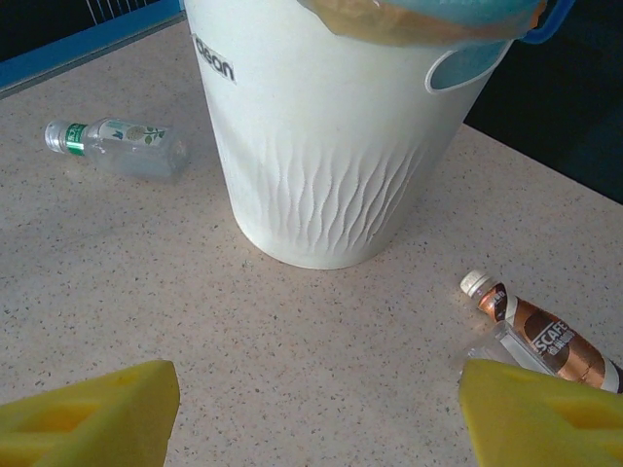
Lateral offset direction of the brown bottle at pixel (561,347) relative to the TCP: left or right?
right
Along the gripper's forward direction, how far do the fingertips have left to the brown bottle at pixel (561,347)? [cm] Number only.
19.9
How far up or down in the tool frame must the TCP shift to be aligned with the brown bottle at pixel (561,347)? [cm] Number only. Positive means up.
-17.2
